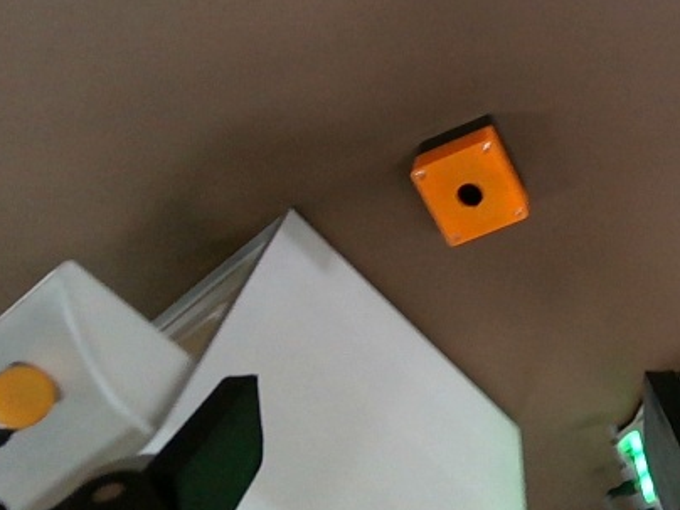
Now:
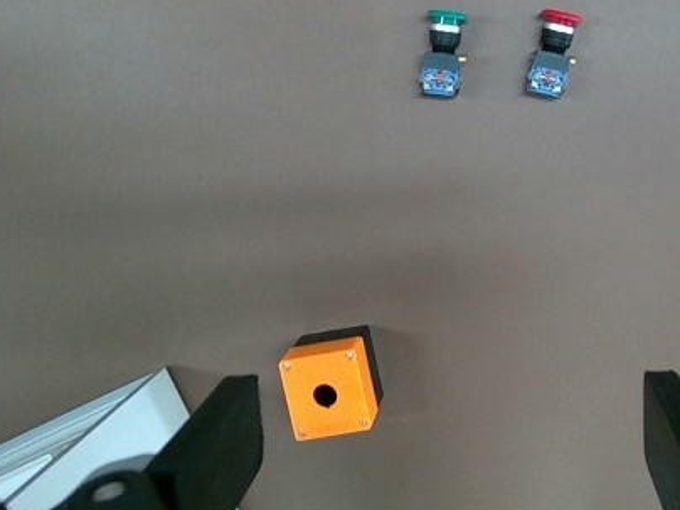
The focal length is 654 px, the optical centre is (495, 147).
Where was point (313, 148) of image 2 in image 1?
out of view
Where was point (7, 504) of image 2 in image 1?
[199, 362]
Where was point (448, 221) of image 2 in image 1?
out of view
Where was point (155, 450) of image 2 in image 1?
[314, 285]
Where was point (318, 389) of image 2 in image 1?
[461, 190]
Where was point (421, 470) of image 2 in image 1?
[583, 246]
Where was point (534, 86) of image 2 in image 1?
out of view
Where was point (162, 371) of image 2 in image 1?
[289, 212]
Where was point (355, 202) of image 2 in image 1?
out of view
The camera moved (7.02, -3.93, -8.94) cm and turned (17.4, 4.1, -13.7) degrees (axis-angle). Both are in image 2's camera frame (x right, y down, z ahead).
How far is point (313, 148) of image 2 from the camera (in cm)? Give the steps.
In image 1: out of view, so can't triangulate
Depth by eye: about 63.4 cm
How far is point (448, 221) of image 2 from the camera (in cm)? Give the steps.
In image 1: out of view, so can't triangulate
Depth by eye: about 63.8 cm
